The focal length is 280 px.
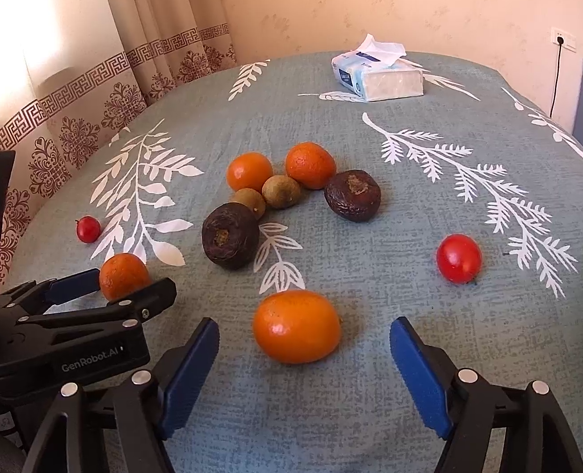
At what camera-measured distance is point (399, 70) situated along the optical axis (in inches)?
11.38

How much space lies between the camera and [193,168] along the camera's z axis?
0.28 m

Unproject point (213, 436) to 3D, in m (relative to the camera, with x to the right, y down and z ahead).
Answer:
(-0.039, 0.095, 0.103)

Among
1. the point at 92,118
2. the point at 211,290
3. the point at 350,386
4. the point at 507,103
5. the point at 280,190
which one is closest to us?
the point at 350,386

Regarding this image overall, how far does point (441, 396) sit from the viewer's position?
6.0 centimetres

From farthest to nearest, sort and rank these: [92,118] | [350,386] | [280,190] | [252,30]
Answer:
[252,30] → [92,118] → [280,190] → [350,386]

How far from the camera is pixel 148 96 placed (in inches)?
22.92

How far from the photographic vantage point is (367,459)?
3.30 inches

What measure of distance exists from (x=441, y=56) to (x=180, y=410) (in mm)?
636

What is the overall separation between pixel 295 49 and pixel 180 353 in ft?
3.90

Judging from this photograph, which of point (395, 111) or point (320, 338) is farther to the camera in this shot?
point (395, 111)

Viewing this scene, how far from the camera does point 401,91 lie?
311 mm

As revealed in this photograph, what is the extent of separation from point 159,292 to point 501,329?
196 mm

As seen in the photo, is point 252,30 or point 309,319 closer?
point 309,319

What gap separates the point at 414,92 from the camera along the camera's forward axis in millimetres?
311

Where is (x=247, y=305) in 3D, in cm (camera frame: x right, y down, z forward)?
(-2.6, 4.0, 15.6)

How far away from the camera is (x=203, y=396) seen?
119 mm

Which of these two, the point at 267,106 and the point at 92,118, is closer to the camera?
the point at 267,106

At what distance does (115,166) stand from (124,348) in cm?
34.8

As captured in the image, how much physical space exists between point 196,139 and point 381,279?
11.73 inches

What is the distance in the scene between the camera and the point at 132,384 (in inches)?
2.47

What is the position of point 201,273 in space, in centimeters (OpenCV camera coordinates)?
(-6.2, 2.5, 18.1)

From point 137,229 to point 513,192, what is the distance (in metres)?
0.34
